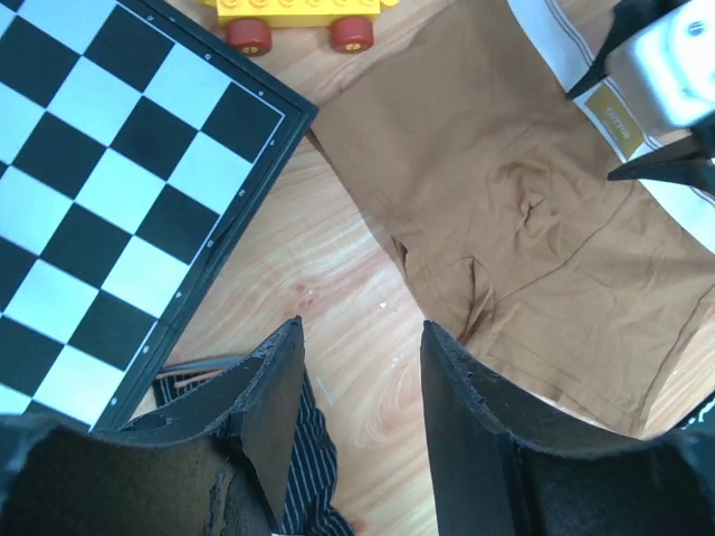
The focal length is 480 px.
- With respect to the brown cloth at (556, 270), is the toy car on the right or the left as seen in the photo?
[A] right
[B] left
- [B]
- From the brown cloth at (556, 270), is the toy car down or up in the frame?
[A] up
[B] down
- [A]
